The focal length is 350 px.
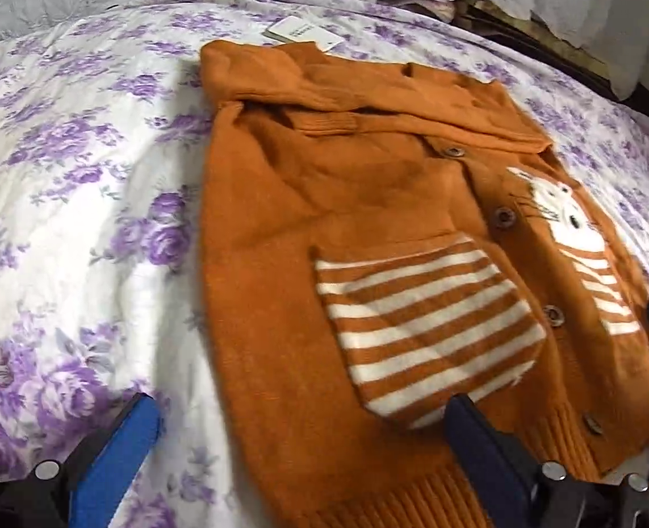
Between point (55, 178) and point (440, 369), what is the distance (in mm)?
199

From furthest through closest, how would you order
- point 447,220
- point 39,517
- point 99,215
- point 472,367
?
point 447,220
point 99,215
point 472,367
point 39,517

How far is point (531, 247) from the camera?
15.7 centimetres

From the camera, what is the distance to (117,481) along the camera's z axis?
0.220ft

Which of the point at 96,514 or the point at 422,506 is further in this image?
the point at 422,506

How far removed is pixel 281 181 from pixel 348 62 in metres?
0.215

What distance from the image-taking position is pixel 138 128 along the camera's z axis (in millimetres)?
189

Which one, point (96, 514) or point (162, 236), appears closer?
point (96, 514)

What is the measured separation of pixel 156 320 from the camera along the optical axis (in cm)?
11.8

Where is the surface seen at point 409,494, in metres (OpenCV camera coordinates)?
(0.027, 0.067, 0.085)

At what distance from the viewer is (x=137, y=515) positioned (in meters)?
0.073

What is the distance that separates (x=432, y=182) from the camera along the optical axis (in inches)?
7.11

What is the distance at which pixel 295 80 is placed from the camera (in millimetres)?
248

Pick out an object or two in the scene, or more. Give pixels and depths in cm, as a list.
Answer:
- orange knitted cardigan [362, 246]: 14.7 cm

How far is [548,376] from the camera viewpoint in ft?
0.344

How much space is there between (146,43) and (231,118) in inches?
8.50

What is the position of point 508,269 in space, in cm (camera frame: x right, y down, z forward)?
(8.5, 0.1, 14.6)

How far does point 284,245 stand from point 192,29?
1.165 feet
